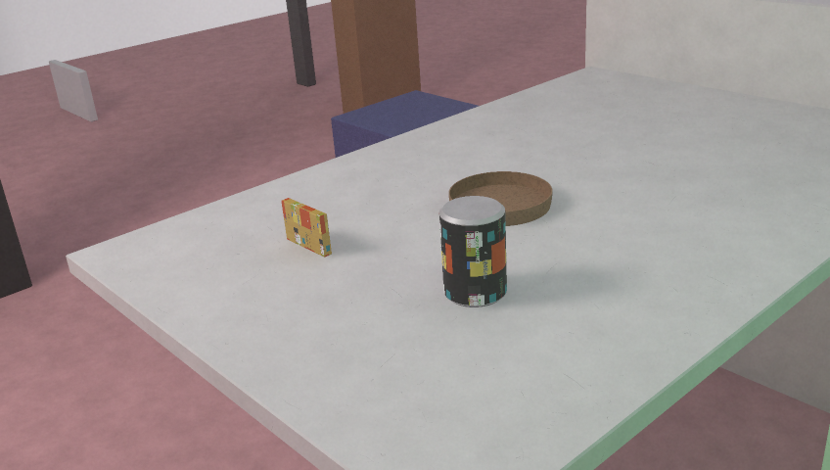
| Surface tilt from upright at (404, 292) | 90° |
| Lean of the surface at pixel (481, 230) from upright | 0° |
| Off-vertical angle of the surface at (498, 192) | 90° |
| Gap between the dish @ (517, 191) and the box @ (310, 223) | 0.190 m |
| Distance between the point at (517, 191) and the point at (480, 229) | 0.345 m |
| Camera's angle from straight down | 64° |
